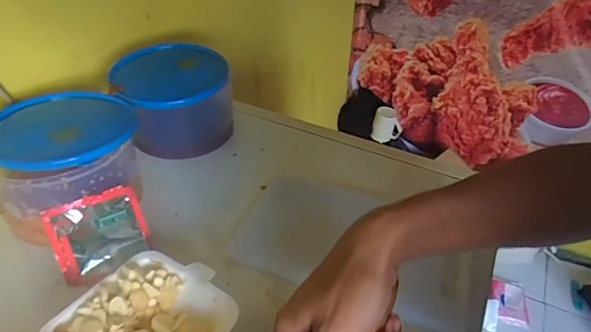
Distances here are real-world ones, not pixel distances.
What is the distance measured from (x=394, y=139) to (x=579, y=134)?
0.588m

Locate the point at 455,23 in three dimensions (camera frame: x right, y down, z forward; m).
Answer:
(0.507, -0.453, 1.392)

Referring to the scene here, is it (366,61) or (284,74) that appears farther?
(366,61)

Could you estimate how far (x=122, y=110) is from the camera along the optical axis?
49.6 centimetres

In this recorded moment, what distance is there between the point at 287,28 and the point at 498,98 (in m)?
0.748

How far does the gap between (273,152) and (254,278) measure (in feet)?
0.718

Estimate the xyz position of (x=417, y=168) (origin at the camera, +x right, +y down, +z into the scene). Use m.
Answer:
(0.162, 0.003, 0.585)

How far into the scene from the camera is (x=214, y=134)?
566 millimetres

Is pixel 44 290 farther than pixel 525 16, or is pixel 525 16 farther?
pixel 525 16

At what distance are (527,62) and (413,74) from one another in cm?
35.8

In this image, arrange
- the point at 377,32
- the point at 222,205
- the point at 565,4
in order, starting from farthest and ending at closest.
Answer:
the point at 377,32, the point at 565,4, the point at 222,205

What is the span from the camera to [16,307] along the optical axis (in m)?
0.404

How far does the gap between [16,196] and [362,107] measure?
1.364 m

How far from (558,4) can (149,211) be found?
128.3 centimetres

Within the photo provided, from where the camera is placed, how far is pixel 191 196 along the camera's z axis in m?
0.527

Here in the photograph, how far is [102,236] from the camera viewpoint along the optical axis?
435 millimetres

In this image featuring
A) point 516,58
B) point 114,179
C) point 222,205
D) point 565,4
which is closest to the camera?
point 114,179

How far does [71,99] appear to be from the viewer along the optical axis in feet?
1.640

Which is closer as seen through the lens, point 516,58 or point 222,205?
point 222,205

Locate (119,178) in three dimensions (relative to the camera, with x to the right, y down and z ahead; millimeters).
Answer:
(-184, 13, 457)

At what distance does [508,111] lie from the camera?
1468 millimetres

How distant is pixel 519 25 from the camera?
51.93 inches

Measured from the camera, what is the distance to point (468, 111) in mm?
1531
